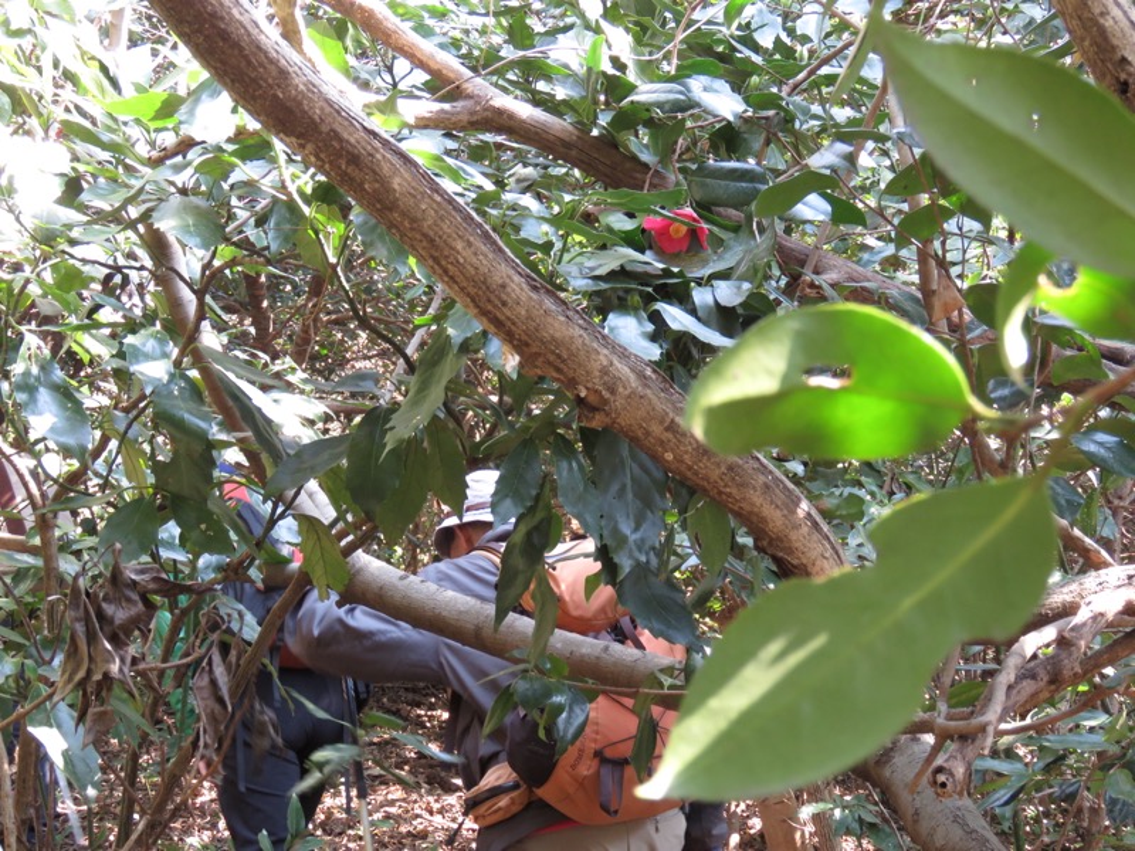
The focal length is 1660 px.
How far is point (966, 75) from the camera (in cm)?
95.2
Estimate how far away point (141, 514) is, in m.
2.02
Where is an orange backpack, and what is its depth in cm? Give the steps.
Location: (609, 718)
Endpoints: (580, 823), (592, 542)
Apparent size = √((592 − 580)² + (823 − 542)²) = 281 px
Real size ≈ 48.0 cm
Distance from the camera = focal length × real size ÷ apparent size = 1660 × 48.0 ÷ 281 = 283.6 cm
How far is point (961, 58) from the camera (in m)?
0.95
